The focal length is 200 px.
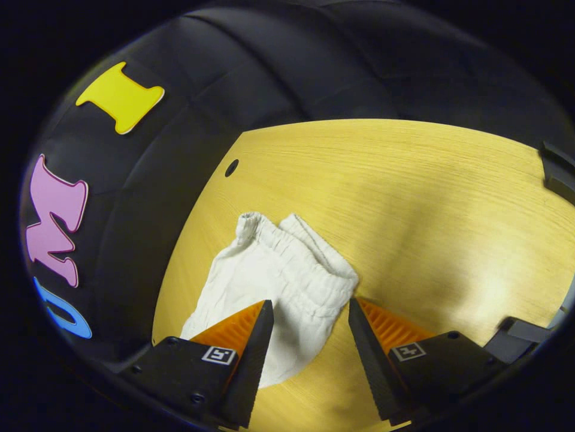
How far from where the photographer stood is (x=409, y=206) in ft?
0.471

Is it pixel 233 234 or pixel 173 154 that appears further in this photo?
pixel 173 154

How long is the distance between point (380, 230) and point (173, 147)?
1.810 feet

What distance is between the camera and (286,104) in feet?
1.833

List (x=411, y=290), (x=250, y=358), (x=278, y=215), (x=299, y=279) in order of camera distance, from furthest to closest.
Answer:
1. (x=278, y=215)
2. (x=299, y=279)
3. (x=411, y=290)
4. (x=250, y=358)

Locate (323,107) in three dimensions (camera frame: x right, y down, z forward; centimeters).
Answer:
(10.8, -40.5, 52.7)

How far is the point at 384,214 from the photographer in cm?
15.7

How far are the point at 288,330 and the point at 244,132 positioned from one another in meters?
0.614

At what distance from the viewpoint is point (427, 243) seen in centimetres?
12.1

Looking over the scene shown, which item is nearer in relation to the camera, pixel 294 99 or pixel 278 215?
pixel 278 215

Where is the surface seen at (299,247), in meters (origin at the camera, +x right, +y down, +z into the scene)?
(0.011, 0.034, 0.182)

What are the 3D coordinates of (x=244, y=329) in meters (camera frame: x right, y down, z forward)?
(-0.028, 0.076, 0.095)

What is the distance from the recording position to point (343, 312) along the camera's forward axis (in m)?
0.137

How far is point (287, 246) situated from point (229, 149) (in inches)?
19.91

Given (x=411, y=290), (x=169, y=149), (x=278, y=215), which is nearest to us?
(x=411, y=290)

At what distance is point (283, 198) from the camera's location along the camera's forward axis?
266mm

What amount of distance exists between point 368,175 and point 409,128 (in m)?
0.093

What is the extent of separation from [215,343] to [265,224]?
0.538 ft

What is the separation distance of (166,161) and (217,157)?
167 millimetres

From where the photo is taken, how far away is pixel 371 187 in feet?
0.589

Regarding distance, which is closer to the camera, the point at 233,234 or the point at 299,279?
the point at 299,279

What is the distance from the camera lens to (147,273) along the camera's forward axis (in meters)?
0.484

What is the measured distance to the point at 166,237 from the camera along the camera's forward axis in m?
0.508
